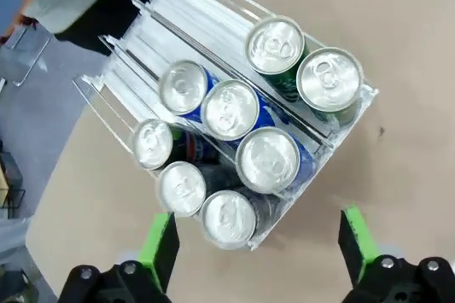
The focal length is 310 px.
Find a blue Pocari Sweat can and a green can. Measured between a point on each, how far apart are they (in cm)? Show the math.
Blue Pocari Sweat can: pixel (273, 164), depth ≈ 23.8 cm
Green can: pixel (276, 41), depth ≈ 25.0 cm
Offset across the image ≈ 10.0 cm
Depth offset = 25.0 - 23.8 = 1.2 cm
Total distance = sqrt(offset across the image^2 + depth offset^2) = sqrt(10.0^2 + 1.2^2) = 10.1 cm
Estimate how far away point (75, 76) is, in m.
1.71
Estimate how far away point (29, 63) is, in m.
1.91
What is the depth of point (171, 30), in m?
0.45
